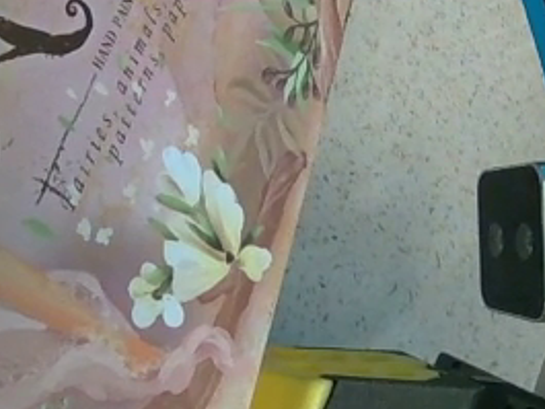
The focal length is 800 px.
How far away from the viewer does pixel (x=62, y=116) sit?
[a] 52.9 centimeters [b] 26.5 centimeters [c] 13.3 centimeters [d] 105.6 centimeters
c
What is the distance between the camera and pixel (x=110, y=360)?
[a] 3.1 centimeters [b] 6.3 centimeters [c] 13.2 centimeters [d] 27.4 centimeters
c
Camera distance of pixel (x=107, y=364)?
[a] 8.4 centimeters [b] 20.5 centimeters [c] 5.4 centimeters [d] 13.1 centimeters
d
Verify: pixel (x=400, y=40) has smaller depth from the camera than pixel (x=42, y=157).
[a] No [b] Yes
a
